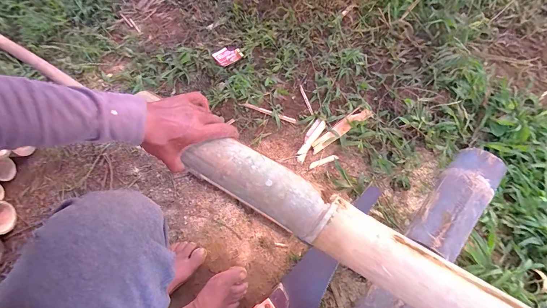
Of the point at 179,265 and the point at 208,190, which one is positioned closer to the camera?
the point at 179,265

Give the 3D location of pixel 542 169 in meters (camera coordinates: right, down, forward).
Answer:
(0.686, 0.040, 0.692)

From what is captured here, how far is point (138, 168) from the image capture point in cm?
76.1

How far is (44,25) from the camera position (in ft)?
3.207

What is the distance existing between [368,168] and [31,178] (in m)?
0.946

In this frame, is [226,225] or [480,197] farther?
[226,225]

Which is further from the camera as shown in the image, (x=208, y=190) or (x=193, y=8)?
(x=193, y=8)

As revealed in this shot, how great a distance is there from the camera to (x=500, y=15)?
3.237ft

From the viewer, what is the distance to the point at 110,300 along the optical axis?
0.285 metres

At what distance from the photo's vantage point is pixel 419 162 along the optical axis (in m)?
0.757

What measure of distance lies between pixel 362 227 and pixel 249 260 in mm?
374

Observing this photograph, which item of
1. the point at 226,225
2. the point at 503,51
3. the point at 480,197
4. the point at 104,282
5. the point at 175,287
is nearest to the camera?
the point at 104,282

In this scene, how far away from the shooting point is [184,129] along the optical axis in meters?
0.394

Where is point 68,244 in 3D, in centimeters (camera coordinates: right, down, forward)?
(-20.2, 8.9, 26.7)

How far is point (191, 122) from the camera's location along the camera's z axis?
0.406 m

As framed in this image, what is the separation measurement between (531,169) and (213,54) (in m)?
0.970

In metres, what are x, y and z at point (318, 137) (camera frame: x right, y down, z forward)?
(0.130, -0.047, 0.785)

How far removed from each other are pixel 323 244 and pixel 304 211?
0.053 meters

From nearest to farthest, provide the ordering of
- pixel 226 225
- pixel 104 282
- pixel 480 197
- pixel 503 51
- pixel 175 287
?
pixel 104 282 → pixel 480 197 → pixel 175 287 → pixel 226 225 → pixel 503 51

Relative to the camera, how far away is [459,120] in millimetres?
775

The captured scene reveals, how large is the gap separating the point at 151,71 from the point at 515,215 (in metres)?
1.092

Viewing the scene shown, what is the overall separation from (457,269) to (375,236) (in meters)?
0.113

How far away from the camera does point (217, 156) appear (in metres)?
0.417
